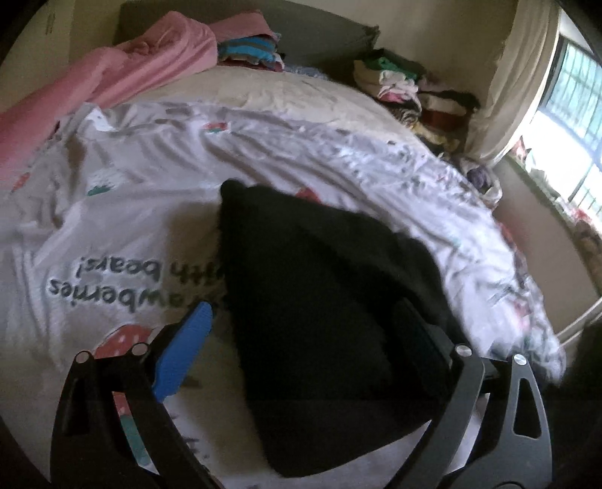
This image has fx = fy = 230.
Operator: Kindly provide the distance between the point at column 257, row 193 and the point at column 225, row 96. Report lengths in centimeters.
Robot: about 60.1 centimeters
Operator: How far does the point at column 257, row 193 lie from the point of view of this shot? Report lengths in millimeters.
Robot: about 214 millimeters
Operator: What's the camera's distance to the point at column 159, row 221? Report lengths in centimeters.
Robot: about 21.2 centimeters
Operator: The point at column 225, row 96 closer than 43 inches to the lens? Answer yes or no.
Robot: yes
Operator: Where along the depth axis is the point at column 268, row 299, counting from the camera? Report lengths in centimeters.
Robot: about 14.8 centimeters
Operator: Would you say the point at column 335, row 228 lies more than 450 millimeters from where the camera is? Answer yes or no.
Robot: no
